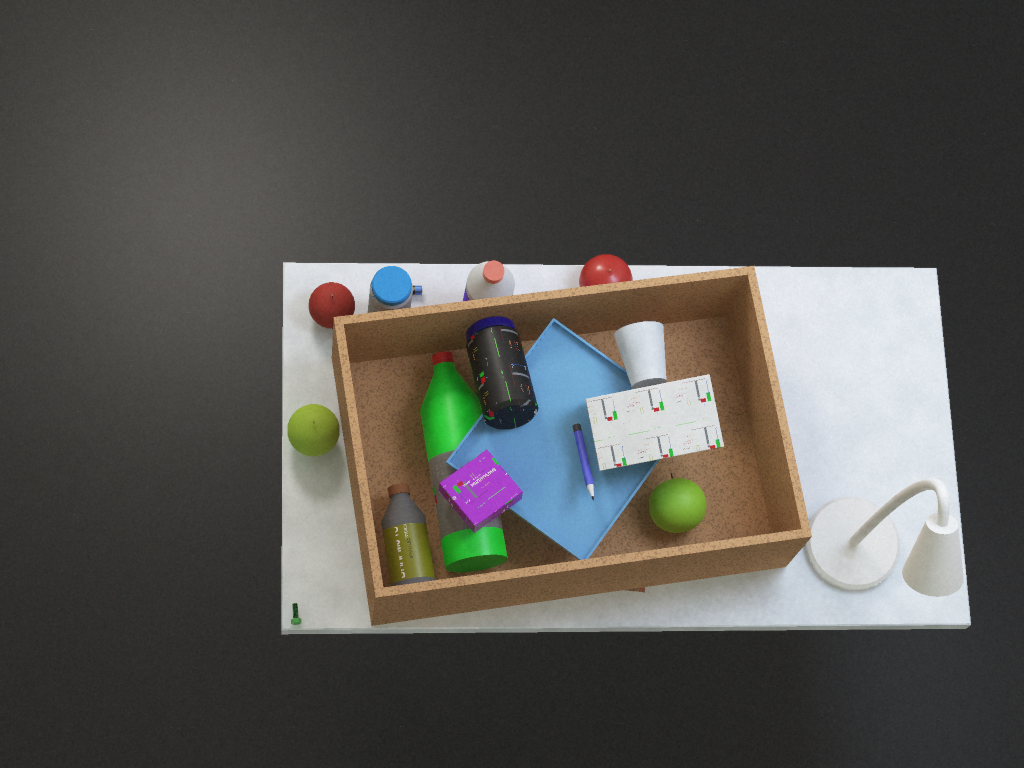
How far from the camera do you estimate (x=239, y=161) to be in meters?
4.041

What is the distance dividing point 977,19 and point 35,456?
1.951 meters

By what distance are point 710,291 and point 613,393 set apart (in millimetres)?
247

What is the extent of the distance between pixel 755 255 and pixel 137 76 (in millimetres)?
1175

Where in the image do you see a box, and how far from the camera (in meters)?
[654, 422], 3.054 meters

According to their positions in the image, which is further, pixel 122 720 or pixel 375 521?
pixel 122 720

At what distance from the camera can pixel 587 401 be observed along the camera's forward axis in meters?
3.065

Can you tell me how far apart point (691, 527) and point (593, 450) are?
18.0 cm

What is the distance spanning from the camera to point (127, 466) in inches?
151.11

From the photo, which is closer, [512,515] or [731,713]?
[512,515]

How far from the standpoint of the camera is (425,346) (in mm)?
3221

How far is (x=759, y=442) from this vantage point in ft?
10.537

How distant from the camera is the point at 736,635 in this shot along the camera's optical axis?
384.2cm

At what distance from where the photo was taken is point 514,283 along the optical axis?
10.421 feet

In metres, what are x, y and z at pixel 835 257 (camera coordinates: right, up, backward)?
(0.593, 0.232, -4.090)

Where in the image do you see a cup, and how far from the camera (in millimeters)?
(643,353), 3092 millimeters

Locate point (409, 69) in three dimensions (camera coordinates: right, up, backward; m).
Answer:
(-0.190, 0.582, -4.133)

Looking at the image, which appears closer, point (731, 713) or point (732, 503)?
point (732, 503)

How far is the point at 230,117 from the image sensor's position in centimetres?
406.8
